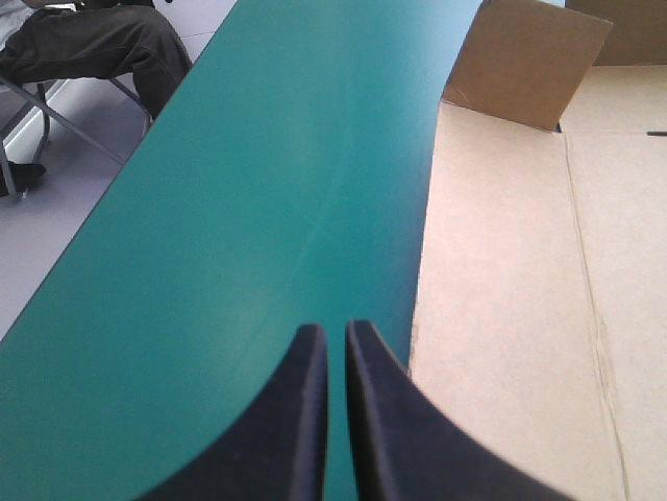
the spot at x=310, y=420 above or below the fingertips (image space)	below
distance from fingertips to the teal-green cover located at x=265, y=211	26 centimetres
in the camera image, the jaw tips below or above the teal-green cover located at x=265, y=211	below
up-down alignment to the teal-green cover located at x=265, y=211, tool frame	5 centimetres down
